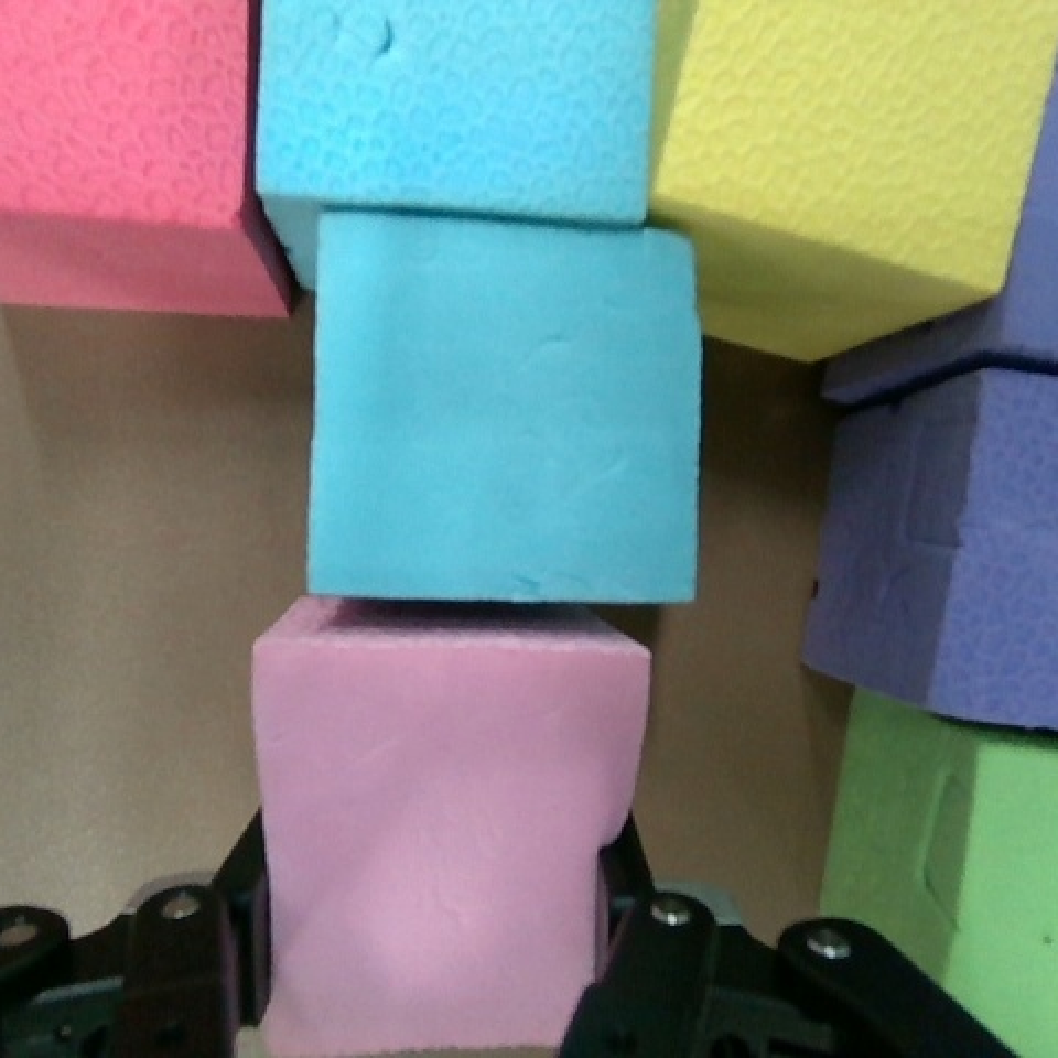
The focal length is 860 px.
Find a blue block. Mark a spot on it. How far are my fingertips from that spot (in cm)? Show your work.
Where the fingertips would meet: pixel (447, 861), depth: about 16.4 cm
Blue block: pixel (505, 446), depth: about 13.0 cm
Forward = object depth - fingertip depth = 13.0 - 16.4 = -3.4 cm
Right of the fingertips: about 1.1 cm
Down from the fingertips: about -7.6 cm
Straight-line distance = sqrt(forward^2 + right^2 + down^2) = sqrt((-3.4)^2 + 1.1^2 + (-7.6)^2) = 8.4 cm
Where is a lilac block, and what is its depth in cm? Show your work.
Pixel: (1010, 571)
Edge pixels: (997, 720), (1046, 378)
Size in the image = sqrt((1046 - 997)^2 + (720 - 378)^2) = 345 px
Real size: about 5.7 cm
Depth = focal length * real size / size in the image = 860 * 5.7 / 345 = 14.2 cm
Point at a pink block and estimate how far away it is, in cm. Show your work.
Pixel: (452, 750)
Edge pixels: (265, 826), (620, 826)
Size in the image = 620 - 265 = 355 px
Real size: about 5.3 cm
Depth = focal length * real size / size in the image = 860 * 5.3 / 355 = 12.8 cm
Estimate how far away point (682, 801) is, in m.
0.198
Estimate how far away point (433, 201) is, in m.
0.126
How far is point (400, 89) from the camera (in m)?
0.124
